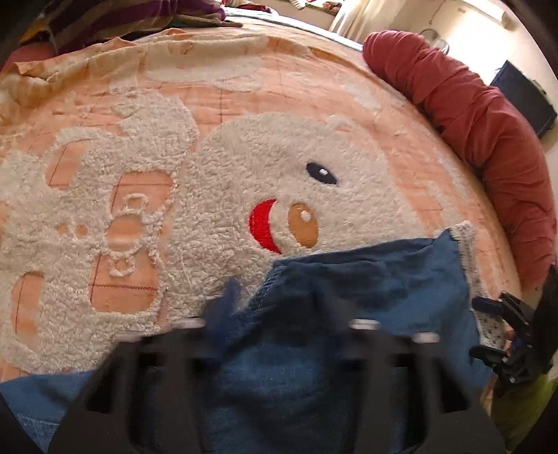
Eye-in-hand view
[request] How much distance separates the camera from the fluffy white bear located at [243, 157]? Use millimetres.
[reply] 169 millimetres
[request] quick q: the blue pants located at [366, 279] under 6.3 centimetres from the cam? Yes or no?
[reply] No
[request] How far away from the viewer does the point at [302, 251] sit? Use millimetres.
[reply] 143 millimetres
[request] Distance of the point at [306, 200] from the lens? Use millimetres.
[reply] 166 millimetres
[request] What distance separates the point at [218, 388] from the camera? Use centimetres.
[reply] 7.7 centimetres
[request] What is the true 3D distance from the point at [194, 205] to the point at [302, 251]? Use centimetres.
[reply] 7.9 centimetres
